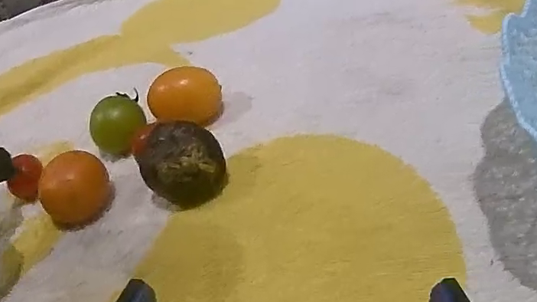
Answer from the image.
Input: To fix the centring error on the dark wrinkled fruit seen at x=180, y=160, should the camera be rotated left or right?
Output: left
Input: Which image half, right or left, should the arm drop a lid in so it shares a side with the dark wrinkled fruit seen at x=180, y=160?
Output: left
